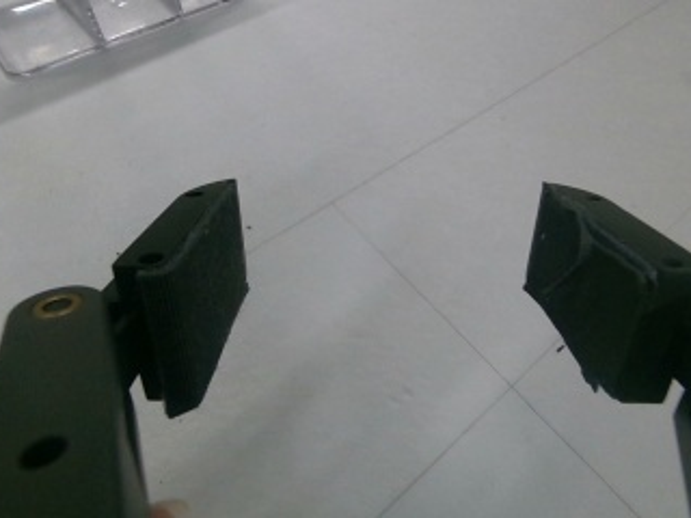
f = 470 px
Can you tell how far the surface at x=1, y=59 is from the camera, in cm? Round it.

21

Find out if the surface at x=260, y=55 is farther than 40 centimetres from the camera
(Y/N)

N

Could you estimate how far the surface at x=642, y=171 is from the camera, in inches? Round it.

8

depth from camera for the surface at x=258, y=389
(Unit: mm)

143

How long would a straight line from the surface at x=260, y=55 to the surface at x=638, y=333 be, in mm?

206

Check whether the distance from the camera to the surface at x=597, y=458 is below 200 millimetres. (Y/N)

Y

